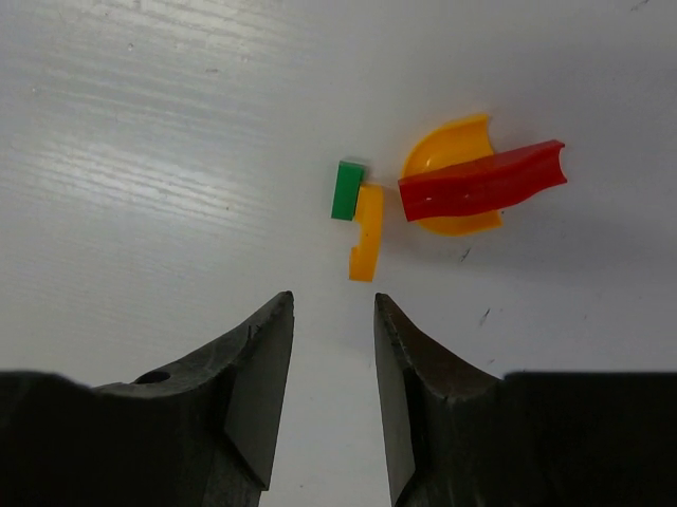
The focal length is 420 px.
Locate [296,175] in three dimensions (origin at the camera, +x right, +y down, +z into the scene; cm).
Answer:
(-2.2, -3.3, 18.0)

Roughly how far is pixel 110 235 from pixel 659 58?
0.24 m

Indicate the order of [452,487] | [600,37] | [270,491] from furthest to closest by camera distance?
[270,491] > [600,37] > [452,487]

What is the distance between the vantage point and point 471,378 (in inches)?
2.94

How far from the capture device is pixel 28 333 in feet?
0.71

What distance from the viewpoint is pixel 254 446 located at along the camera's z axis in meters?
0.10

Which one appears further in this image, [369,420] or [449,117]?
[369,420]

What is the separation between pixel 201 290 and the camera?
205 millimetres

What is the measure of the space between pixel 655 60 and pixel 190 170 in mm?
192

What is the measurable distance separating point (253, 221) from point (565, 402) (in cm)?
17.0

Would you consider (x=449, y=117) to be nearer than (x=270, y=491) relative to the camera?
Yes

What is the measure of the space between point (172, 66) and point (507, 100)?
0.439 feet

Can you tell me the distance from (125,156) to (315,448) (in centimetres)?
19.1

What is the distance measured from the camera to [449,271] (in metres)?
0.20

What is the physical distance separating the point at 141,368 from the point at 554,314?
8.68 inches

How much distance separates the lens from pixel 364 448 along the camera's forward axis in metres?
0.25

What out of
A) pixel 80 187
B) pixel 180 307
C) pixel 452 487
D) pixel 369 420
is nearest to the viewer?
pixel 452 487

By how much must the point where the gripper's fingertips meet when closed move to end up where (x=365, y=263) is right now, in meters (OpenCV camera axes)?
(0.013, -0.013, 0.025)

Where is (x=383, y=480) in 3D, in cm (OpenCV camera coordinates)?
(2.3, 14.5, 26.1)

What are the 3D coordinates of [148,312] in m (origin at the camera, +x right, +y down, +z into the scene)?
(-0.101, 0.031, 0.211)

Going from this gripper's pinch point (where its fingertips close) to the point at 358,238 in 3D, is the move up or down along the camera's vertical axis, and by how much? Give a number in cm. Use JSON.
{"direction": "up", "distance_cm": 2.5}

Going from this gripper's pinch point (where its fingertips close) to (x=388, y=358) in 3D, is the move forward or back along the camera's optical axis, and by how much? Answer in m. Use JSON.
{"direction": "back", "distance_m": 0.051}

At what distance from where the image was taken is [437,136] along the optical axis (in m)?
0.17

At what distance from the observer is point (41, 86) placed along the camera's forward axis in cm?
16.6

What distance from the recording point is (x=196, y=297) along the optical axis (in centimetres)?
20.7

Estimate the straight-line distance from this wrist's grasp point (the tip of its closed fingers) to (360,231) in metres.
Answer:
0.05

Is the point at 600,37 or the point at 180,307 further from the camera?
the point at 180,307
